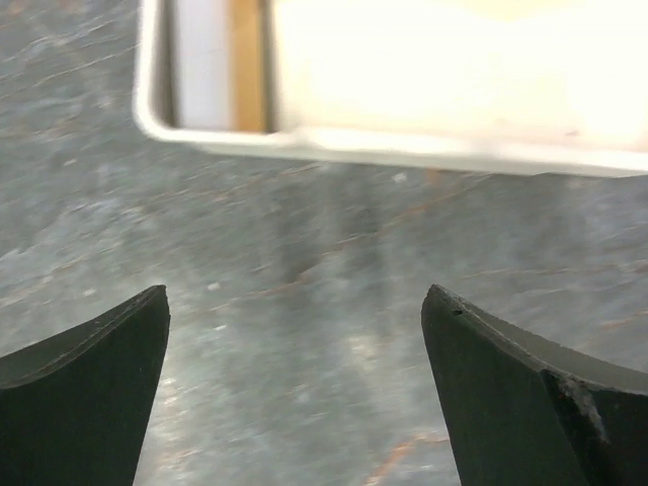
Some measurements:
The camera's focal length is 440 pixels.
1. Can you measure the surface at (506, 336) to the surface at (549, 123), in millimetres?
197 millimeters
2. Depth reading at the surface at (549, 123), in millimetres?
254 millimeters
3. Checking: how far is the surface at (506, 336) from my camera right now, in millimetres?
100 millimeters
4. How far back from the lens is the surface at (472, 38), in millimetres?
249 millimeters
5. What distance is the surface at (24, 31) from the camera at, in millimetres?
242 millimeters
6. Measure how far the surface at (472, 38) and the surface at (24, 31) are from each other. Answer in millimetres.
256 millimeters
7. Report the point-to-point distance between the surface at (429, 94) and the surface at (221, 467). Answer in millimetres.
244 millimeters
8. Checking: how far is the surface at (382, 89) from my camera right now, in millimetres?
249 millimeters
